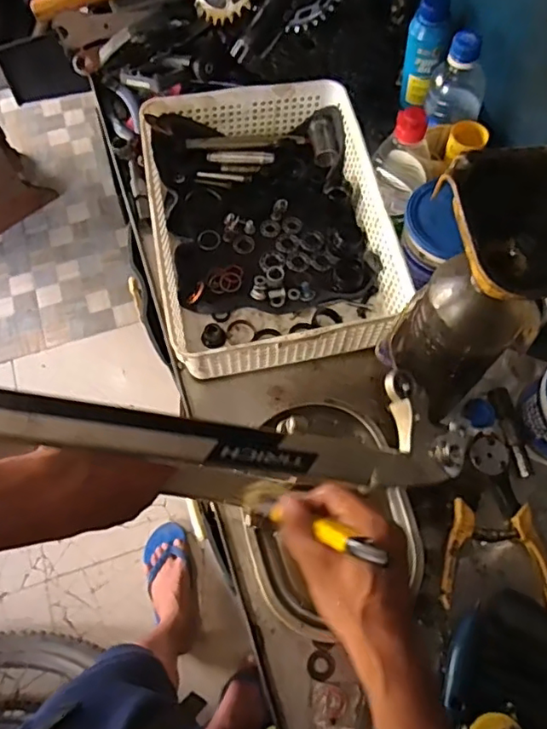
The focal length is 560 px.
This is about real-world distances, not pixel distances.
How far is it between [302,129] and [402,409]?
44.6 cm

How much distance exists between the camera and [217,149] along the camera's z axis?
2.275 ft

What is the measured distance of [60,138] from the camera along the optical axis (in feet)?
5.93

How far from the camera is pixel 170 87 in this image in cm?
72.6

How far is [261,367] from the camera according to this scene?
594mm

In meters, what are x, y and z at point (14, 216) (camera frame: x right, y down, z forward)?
(-0.766, -0.438, 1.663)

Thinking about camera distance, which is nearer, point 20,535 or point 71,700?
point 20,535

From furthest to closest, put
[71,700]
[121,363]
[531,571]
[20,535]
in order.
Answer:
[121,363] → [71,700] → [531,571] → [20,535]

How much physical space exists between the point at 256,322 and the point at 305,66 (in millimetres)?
354

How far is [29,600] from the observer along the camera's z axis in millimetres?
1304

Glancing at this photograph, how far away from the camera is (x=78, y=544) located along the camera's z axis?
1298 mm

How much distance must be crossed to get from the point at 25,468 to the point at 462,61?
560 mm

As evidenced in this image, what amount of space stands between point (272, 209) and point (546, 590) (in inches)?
19.55

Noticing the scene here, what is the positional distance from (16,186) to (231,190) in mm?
1201

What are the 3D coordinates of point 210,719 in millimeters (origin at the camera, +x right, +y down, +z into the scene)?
(-130, 739, 1169)

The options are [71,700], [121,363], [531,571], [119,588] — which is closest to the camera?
[531,571]

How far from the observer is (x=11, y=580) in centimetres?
126.1

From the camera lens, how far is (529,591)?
54.2 cm

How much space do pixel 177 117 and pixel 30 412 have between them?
1.549 feet

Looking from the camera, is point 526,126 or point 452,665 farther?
point 526,126

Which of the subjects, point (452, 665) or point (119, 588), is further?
point (119, 588)

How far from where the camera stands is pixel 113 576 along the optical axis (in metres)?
1.32

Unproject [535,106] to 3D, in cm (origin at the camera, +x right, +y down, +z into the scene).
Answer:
(26.3, -25.9, 56.3)
